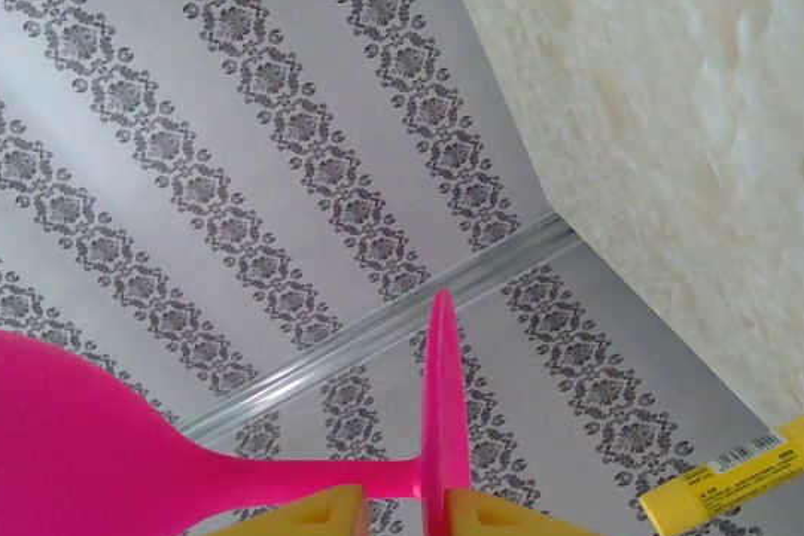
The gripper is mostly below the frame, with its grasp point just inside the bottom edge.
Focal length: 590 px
Question: Compute the distance between the fingertips and the yellow tube at (788,451).
Answer: 314 millimeters

